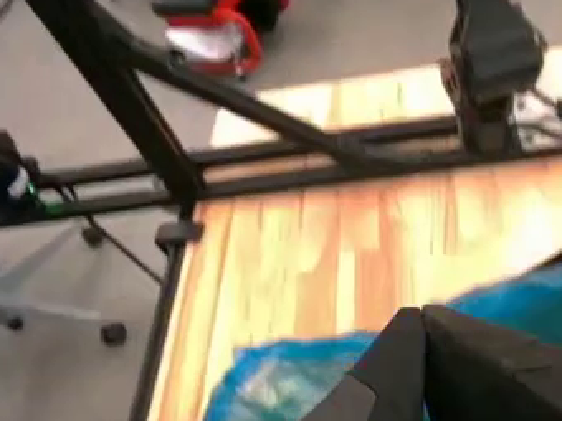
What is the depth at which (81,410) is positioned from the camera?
1478 millimetres

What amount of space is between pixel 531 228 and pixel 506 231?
1.01 inches

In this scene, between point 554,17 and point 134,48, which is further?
point 554,17

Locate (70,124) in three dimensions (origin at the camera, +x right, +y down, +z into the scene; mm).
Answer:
(-837, -345, 2350)

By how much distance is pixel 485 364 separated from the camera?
0.070 metres

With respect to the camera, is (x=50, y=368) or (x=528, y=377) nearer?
(x=528, y=377)

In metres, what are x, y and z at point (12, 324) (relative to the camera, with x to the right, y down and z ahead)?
(-0.777, 0.340, 1.699)

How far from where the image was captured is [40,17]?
0.501 meters

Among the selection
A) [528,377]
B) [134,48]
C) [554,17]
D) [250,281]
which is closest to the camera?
[528,377]

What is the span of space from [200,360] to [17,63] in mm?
2686

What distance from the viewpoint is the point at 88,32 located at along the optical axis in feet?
1.679

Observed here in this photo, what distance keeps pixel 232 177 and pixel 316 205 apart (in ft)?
0.400

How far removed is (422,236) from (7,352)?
1.515 meters

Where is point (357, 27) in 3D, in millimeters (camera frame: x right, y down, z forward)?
(313, -728, 2130)

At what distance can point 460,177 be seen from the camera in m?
0.590

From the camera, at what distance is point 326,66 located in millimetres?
2036

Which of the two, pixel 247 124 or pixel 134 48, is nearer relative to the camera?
pixel 134 48

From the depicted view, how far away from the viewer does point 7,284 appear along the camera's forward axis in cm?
167.2

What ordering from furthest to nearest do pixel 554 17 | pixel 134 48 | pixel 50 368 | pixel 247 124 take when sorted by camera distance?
pixel 554 17 > pixel 50 368 > pixel 247 124 > pixel 134 48

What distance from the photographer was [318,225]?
0.612 metres

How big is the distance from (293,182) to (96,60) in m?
0.243

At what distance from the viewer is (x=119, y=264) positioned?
1.745 metres

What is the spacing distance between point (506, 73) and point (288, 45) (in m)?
1.808
